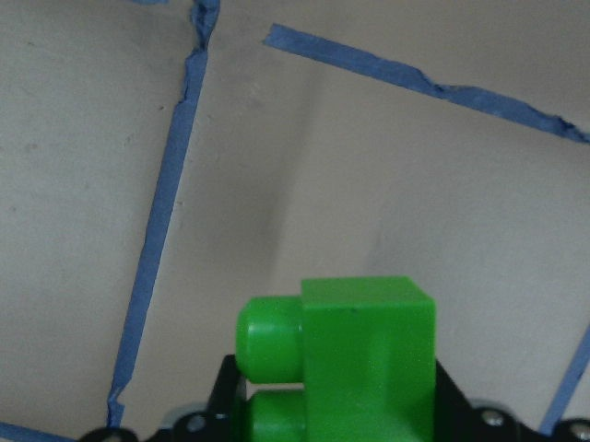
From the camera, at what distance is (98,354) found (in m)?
0.230

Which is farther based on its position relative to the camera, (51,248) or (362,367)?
(51,248)

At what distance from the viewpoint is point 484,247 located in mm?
221

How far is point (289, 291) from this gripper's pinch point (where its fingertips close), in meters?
0.069

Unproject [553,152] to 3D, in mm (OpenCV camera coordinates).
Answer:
(127, -34, 211)

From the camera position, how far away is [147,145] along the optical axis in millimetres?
206

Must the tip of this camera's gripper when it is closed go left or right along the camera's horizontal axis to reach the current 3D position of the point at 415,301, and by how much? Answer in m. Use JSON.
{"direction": "right", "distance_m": 0.022}

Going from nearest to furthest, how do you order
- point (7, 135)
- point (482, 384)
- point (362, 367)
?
point (362, 367)
point (7, 135)
point (482, 384)

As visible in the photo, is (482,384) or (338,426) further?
(482,384)

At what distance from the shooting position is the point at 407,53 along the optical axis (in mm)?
199

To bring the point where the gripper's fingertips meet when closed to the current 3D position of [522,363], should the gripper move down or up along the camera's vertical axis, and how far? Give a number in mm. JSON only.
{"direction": "down", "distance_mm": 21}

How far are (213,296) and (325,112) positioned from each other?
0.110 m

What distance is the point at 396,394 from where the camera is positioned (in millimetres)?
122

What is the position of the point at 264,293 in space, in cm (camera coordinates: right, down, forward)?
(-1.7, 3.8, 22.3)

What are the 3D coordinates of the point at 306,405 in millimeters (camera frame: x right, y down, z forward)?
(3, 53, 124)

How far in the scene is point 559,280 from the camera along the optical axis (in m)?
0.227

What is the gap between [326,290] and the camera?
13.5 cm

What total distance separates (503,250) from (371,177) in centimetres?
8.0

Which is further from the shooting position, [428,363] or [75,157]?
[75,157]

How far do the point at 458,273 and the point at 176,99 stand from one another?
0.166 metres

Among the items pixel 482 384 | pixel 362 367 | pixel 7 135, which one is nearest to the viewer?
pixel 362 367

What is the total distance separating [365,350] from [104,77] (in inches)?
6.62

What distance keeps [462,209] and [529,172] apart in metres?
0.037

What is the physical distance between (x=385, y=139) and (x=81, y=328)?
0.185 m

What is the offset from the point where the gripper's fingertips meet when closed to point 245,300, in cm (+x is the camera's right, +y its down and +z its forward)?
(-3.9, -1.6, 6.4)

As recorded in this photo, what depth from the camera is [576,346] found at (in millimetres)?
236

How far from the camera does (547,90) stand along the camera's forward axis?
20.4cm
